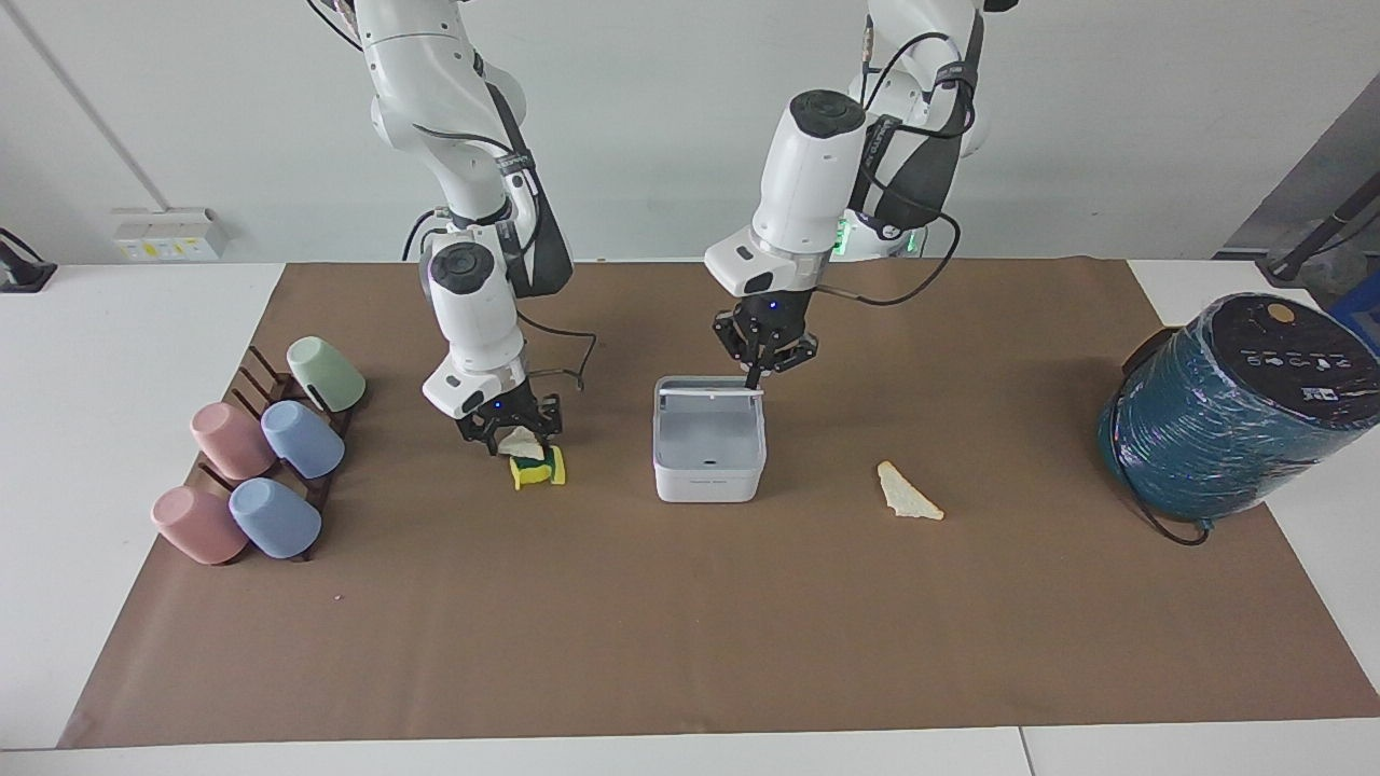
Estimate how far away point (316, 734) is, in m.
0.775
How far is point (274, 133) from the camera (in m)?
1.679
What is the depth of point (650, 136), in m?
1.735
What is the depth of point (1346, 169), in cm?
215.7
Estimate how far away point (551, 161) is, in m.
1.781
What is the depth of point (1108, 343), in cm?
114.7
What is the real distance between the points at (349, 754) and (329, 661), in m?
0.116
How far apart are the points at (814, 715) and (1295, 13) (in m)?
1.936
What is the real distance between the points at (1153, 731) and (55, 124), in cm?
250.3
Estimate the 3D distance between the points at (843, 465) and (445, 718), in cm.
62.7
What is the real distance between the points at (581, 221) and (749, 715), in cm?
151.2
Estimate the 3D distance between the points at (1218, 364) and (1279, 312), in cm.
12.0
